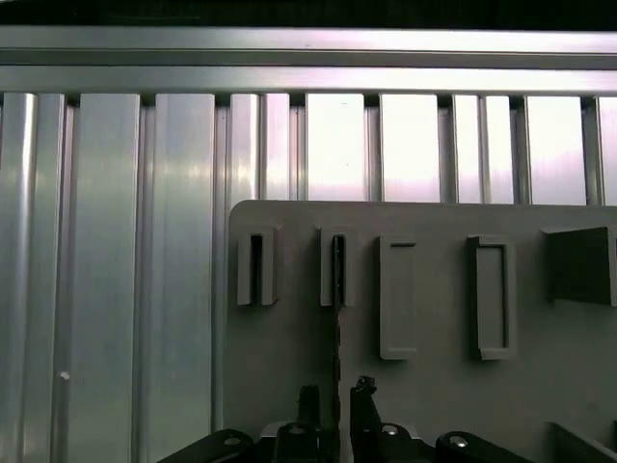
Estimate, in the real 3D scene, the distance from the point at (480,58) to the holder plate at (290,387). Give it in mm.
199
What's the z-distance of the holder plate at (290,387) from the camera (mm)?
186
What is the distance between the camera and the point at (351,30) (mm)?
202
What's the camera's distance to the point at (428,229) (mm)?
192
